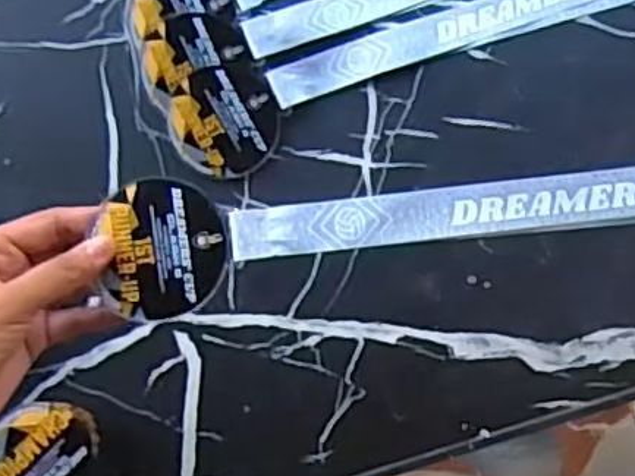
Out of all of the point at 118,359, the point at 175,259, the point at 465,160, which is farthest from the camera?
the point at 118,359

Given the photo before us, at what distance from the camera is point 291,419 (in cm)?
57.4

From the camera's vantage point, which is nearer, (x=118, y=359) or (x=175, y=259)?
(x=175, y=259)

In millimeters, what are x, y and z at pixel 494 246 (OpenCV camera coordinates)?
(114, 5, 527)

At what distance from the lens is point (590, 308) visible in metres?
0.517

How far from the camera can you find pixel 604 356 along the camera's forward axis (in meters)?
0.518

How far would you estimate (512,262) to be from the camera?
0.526 m

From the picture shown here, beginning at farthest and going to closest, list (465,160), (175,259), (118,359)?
1. (118,359)
2. (465,160)
3. (175,259)

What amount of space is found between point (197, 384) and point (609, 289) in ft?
0.916

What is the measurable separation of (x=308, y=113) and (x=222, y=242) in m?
0.136

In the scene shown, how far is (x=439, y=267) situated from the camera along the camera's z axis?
53.9 centimetres

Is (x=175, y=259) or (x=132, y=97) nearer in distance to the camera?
(x=175, y=259)

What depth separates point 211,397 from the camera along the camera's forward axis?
59.1 centimetres

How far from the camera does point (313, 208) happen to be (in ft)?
1.448

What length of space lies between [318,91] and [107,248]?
0.171 m

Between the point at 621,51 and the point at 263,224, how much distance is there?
9.63 inches

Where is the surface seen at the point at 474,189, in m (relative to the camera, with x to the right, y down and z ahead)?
(0.082, -0.025, 0.428)

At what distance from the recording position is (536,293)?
52.5cm

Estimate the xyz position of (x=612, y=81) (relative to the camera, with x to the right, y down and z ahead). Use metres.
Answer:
(0.182, -0.097, 0.495)

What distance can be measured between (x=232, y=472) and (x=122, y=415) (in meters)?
0.084

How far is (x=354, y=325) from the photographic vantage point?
22.05 inches

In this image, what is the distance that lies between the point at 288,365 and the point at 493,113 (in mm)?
213
